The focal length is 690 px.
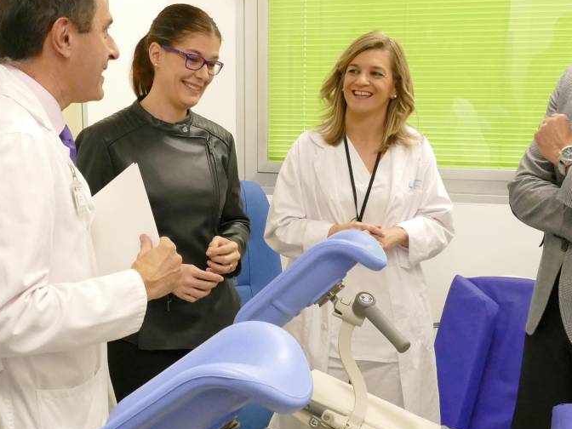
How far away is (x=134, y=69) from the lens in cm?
199

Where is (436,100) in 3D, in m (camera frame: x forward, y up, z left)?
(3.09, 0.52, -0.69)

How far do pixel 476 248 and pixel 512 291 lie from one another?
569mm

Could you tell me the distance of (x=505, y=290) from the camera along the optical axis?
2.42m

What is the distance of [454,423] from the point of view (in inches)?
93.0

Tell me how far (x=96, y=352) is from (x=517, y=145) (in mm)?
2240

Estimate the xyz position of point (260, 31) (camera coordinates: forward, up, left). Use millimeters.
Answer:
(3281, 875, 122)

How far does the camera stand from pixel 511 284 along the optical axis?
2.41 meters

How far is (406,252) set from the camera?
216cm

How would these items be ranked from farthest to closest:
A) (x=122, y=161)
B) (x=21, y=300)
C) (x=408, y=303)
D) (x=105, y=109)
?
(x=105, y=109)
(x=408, y=303)
(x=122, y=161)
(x=21, y=300)

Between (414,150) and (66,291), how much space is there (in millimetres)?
1398

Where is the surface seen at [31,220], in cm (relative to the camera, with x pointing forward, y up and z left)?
(111, -1, 40)

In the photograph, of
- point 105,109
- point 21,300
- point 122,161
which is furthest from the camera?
point 105,109

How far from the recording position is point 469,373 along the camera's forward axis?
236 centimetres

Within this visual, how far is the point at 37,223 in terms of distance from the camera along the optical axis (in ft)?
3.65

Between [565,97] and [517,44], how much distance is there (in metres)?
1.25

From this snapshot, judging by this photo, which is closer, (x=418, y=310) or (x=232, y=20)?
(x=418, y=310)

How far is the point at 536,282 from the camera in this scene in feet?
5.81

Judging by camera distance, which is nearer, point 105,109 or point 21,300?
point 21,300

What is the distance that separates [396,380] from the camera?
2153 mm

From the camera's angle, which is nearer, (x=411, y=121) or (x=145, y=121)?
(x=145, y=121)

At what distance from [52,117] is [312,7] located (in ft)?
7.09

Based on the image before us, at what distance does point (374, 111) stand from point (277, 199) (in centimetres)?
43
